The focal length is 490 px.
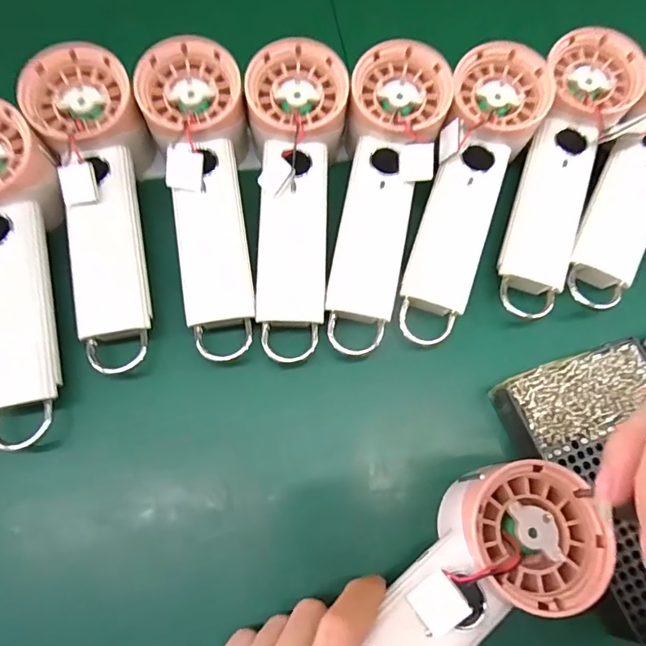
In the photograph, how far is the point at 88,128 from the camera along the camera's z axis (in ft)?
0.956

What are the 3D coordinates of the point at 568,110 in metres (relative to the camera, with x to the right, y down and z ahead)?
(0.157, -0.136, 0.311)

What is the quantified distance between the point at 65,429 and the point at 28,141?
6.53 inches

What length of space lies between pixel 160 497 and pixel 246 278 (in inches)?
5.20

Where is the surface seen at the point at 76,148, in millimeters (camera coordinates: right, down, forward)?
(-148, -105, 292)

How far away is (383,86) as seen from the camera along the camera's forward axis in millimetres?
309

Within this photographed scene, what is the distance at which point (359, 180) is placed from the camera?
1.000 feet

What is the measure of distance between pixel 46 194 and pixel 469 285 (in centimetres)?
26.5

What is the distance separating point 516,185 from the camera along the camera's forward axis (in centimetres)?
32.3

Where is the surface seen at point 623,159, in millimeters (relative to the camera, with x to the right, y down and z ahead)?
(196, -107, 319)

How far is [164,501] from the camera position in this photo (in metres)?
0.266

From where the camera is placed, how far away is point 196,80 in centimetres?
30.7

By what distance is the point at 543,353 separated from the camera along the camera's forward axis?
0.998 ft

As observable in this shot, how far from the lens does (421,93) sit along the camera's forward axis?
12.21 inches

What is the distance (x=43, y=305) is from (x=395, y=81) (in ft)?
0.838

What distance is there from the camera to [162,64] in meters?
0.302

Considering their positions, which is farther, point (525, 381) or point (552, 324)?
point (552, 324)

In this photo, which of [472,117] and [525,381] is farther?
[472,117]

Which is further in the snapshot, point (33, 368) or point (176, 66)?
point (176, 66)

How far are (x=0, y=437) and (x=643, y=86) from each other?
17.13 inches
